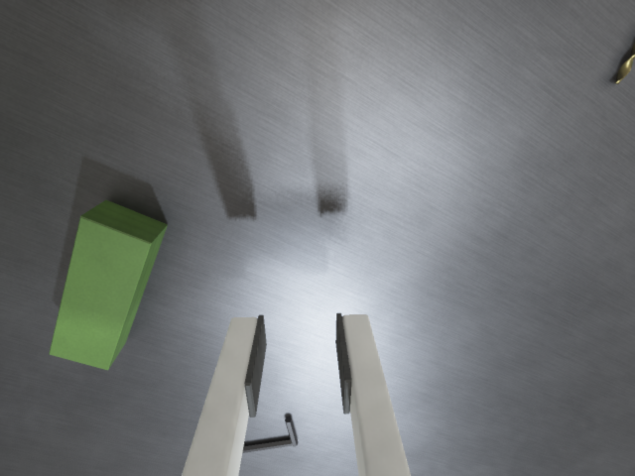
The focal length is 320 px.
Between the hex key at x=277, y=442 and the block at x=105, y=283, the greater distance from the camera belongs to the hex key.
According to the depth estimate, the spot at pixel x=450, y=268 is 14 cm from the camera.
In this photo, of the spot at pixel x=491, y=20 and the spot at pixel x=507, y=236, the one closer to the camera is the spot at pixel x=491, y=20.
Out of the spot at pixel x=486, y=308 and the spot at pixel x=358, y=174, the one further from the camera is the spot at pixel x=486, y=308.
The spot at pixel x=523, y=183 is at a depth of 12 cm.
